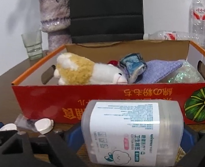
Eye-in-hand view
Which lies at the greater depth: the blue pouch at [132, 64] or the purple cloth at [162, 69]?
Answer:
The blue pouch
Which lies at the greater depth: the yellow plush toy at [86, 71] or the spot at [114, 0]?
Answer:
The spot at [114, 0]
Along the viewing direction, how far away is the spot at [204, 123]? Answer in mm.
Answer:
209 mm
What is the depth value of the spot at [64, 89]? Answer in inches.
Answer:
9 in
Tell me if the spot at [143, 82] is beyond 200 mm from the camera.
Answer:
Yes
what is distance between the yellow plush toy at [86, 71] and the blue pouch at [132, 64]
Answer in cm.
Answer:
9 cm
